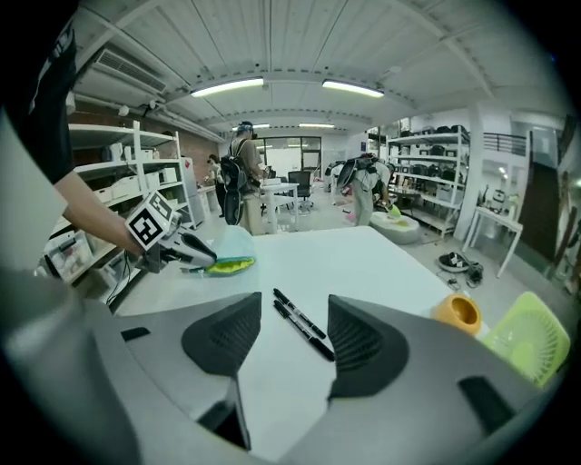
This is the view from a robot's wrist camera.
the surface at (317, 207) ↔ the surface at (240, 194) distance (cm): 247
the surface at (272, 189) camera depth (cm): 169
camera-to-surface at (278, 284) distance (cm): 31
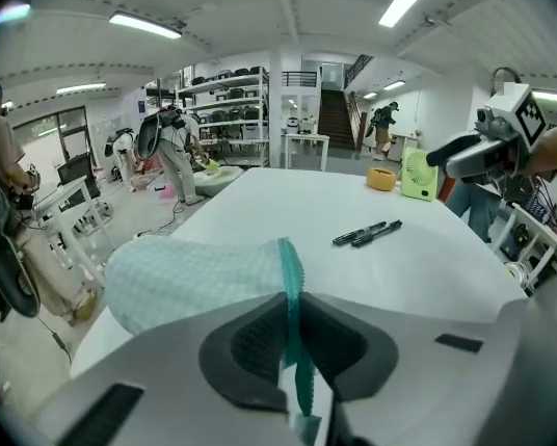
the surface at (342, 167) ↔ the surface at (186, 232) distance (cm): 369
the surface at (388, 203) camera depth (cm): 36
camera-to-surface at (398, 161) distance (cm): 347
